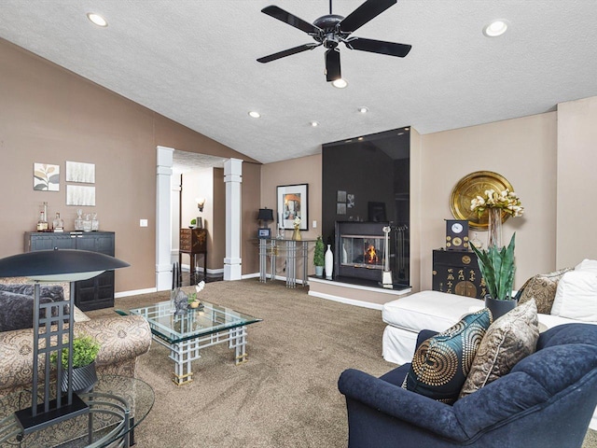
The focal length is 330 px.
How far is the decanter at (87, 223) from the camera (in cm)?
491.0
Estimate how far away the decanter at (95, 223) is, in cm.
502.0
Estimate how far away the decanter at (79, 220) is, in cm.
486.3
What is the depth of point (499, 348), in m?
1.099
